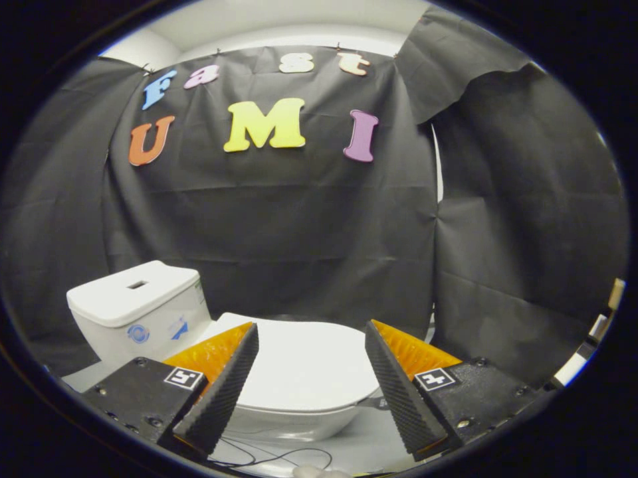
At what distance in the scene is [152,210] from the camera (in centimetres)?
90.0

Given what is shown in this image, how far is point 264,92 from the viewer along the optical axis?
838mm

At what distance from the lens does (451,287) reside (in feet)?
2.643

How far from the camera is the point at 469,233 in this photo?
28.25 inches

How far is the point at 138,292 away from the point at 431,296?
1.179m

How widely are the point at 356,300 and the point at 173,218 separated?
3.622ft

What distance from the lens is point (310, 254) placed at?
3.425 ft

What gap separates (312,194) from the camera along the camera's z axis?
0.978 meters

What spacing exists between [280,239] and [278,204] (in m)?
0.195

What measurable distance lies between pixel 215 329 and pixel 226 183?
2.460 feet

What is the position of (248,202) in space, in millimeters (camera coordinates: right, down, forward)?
(-329, -196, 959)

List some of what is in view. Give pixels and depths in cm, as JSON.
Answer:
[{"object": "black cloth wall", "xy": [283, 232], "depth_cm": 100.5}]

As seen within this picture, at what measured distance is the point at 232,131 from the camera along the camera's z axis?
0.872 m

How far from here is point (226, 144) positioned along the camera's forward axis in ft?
2.899

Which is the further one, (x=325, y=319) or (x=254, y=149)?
(x=325, y=319)

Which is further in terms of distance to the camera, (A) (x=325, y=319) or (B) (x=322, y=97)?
(A) (x=325, y=319)

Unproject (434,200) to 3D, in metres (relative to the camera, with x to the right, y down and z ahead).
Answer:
(0.536, -0.209, 0.879)
